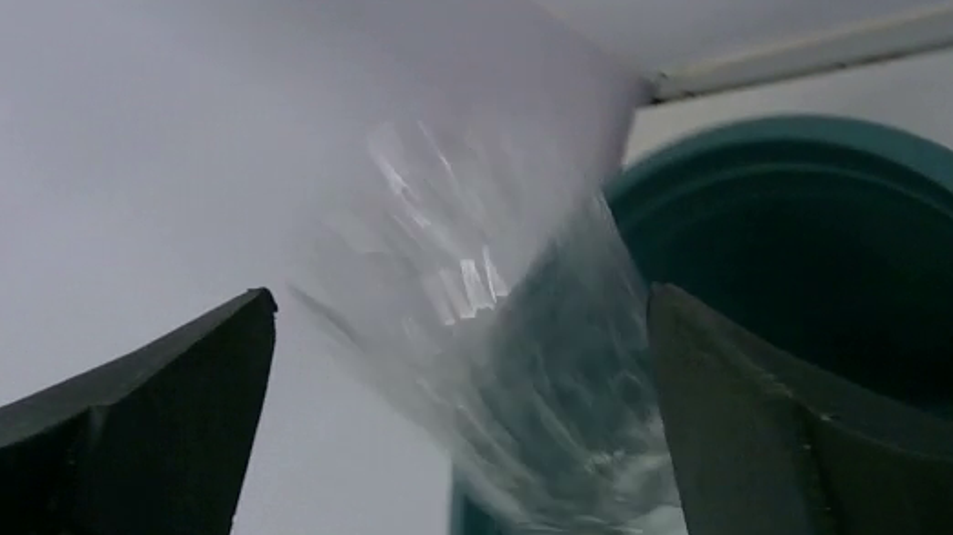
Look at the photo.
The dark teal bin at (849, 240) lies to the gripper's right.
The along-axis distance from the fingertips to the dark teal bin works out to 73mm.
